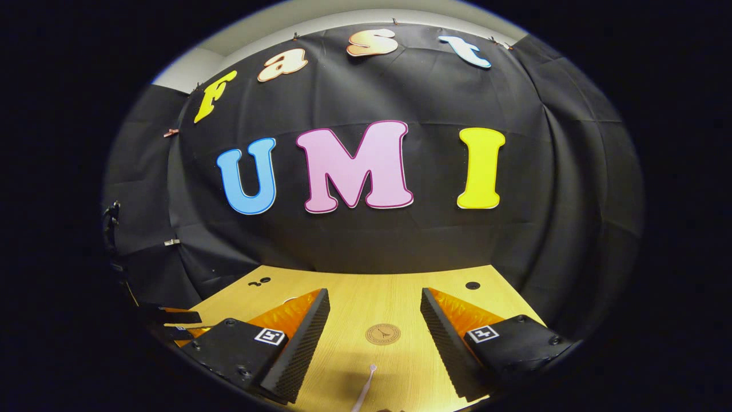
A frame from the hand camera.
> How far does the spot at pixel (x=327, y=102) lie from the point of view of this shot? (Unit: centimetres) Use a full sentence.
The spot at pixel (x=327, y=102) appears at a camera distance of 50.5 centimetres.
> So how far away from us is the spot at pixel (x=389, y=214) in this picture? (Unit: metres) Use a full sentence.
From the lens, the spot at pixel (x=389, y=214) is about 0.599 metres away.
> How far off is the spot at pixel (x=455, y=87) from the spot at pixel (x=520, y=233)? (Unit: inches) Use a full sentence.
The estimated distance from the spot at pixel (x=455, y=87) to the spot at pixel (x=520, y=233) is 25.9 inches.
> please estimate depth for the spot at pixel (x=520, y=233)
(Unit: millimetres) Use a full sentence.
Along the camera's viewing axis, the spot at pixel (x=520, y=233) is 536 millimetres out.
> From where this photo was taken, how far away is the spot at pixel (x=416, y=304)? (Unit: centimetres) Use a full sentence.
The camera sees the spot at pixel (x=416, y=304) at a depth of 48.2 centimetres.
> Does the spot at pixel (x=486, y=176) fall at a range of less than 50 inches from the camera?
Yes
